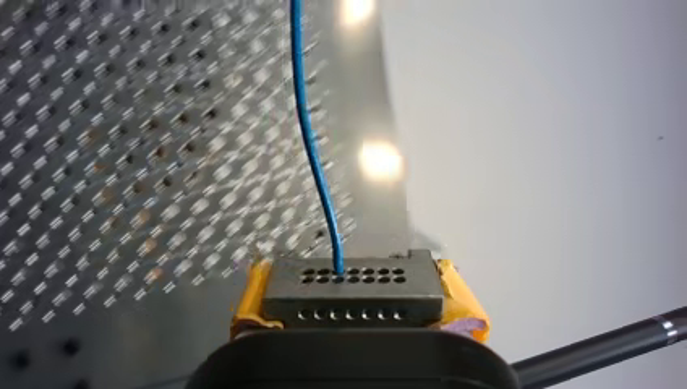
Guess how far the spot at (532,164) is from the lens. (in m) Round it.

0.43 m.

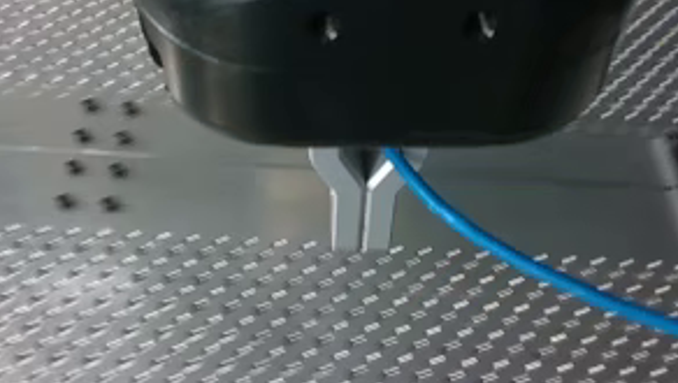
Guess how far the spot at (669,377) is from the lens. (in m) Round it.

0.45 m.

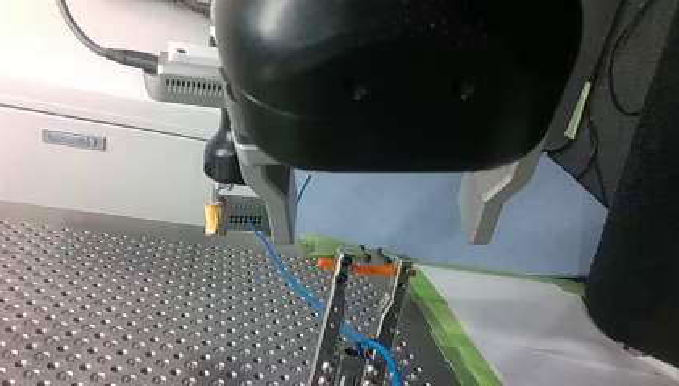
Guess how far the spot at (542,246) is from the lens. (in m) Round it.

0.85 m.

